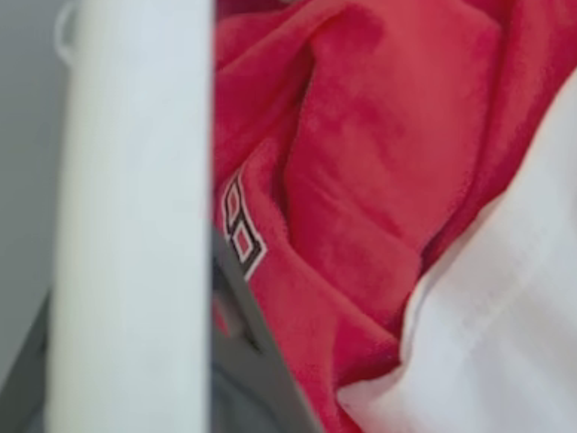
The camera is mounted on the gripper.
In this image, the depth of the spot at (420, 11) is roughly 14.1 cm.
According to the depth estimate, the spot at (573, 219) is 14.9 cm from the camera.
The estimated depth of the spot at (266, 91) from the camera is 14.2 cm.
